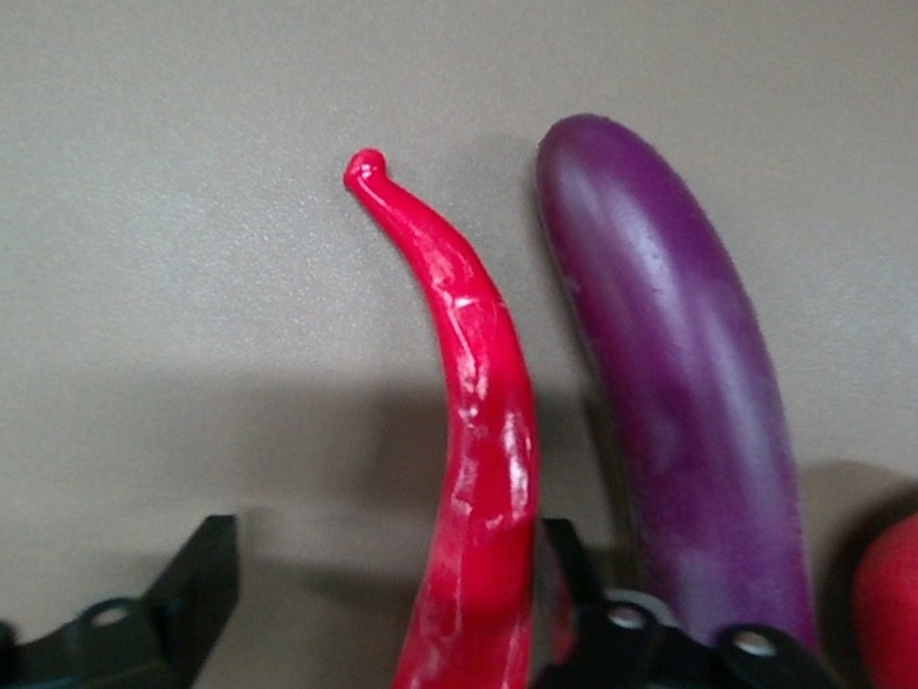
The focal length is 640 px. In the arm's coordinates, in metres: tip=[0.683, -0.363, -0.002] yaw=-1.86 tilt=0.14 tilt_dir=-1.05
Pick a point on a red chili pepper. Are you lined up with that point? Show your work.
Red chili pepper: pixel (469, 623)
Where the gripper would land: (388, 533)
Error right in the picture: about 0.018 m
Error up in the picture: about -0.014 m
Picture right, in the arm's axes = (cos(yaw), sin(yaw)) = (cos(-1.86), sin(-1.86)) = (-0.285, -0.958)
Picture up, in the arm's axes = (-sin(yaw), cos(yaw)) = (0.958, -0.285)
Move = error right * picture right + error up * picture up = 0.018 * (-0.285, -0.958) + (-0.014) * (0.958, -0.285) = (-0.019, -0.013) m
New position = tip + move = (0.683, -0.363) + (-0.019, -0.013) = (0.664, -0.376) m
Length of the move = sqrt((-0.019)^2 + (-0.013)^2) = 0.023 m
Lined up (within 0.02 m)? 0.023 >= 0.02, so no
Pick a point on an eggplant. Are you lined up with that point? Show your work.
Eggplant: pixel (664, 316)
Where the gripper would land: (388, 533)
Error right in the picture: about 0.062 m
Error up in the picture: about 0.057 m
Picture right, in the arm's axes = (cos(yaw), sin(yaw)) = (cos(-1.86), sin(-1.86)) = (-0.285, -0.958)
Picture up, in the arm's axes = (-sin(yaw), cos(yaw)) = (0.958, -0.285)
Move = error right * picture right + error up * picture up = 0.062 * (-0.285, -0.958) + 0.057 * (0.958, -0.285) = (0.037, -0.076) m
New position = tip + move = (0.683, -0.363) + (0.037, -0.076) = (0.720, -0.439) m
Length of the move = sqrt(0.037^2 + (-0.076)^2) = 0.085 m
Lined up (within 0.02 m)? 0.085 >= 0.02, so no
